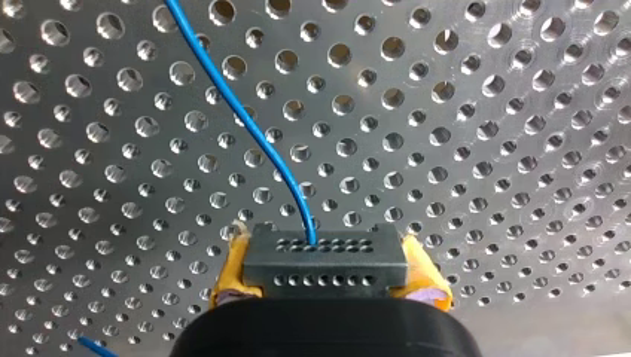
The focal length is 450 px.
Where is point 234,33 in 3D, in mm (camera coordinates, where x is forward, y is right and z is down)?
(163, -30, -57)

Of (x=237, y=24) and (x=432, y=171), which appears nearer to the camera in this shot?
(x=237, y=24)

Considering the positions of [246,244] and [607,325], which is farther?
[607,325]

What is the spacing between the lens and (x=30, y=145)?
0.603 feet

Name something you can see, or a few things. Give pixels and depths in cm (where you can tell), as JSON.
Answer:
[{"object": "black connector", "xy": [325, 269], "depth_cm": 11.1}, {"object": "perforated table", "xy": [482, 149], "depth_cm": 19.7}, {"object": "blue cable", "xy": [250, 127]}]

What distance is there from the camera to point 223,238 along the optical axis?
0.718 feet

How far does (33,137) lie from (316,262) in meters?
0.140

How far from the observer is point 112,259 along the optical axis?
0.222 metres

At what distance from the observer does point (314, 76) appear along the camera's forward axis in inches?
6.85

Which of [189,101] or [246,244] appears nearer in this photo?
[246,244]

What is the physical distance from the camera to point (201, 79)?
172 millimetres

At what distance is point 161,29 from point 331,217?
0.356 ft

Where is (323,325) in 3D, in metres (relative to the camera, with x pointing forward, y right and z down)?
(0.080, 0.001, 0.024)

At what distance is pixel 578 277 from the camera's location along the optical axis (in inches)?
9.94

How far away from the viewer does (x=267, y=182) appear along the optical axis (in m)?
0.201

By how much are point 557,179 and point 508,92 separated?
0.055 metres

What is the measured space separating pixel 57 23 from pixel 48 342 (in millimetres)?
185

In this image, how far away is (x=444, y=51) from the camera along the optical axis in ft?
0.563
